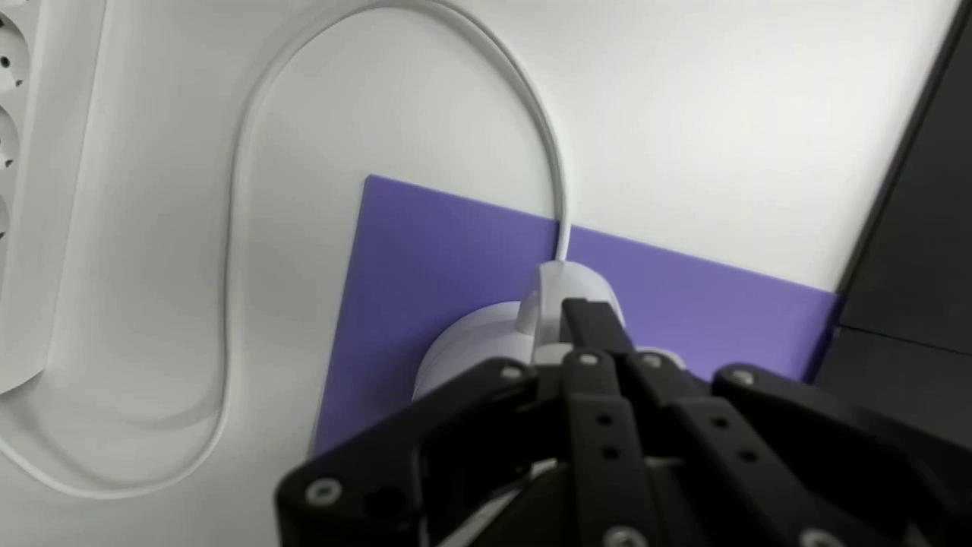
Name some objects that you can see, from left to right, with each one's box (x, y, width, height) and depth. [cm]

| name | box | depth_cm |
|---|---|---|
| white power strip | [0, 0, 105, 393] | 27.9 |
| purple square mat | [314, 175, 522, 279] | 33.9 |

